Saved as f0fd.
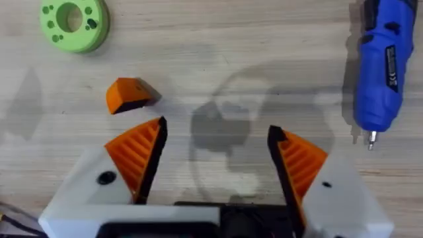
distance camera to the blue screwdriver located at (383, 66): 262 mm
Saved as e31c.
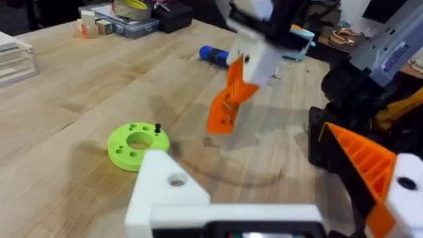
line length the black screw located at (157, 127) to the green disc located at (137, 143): 38 mm
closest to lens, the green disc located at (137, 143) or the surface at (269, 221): the surface at (269, 221)
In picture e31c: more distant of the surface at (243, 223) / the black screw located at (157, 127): the black screw located at (157, 127)
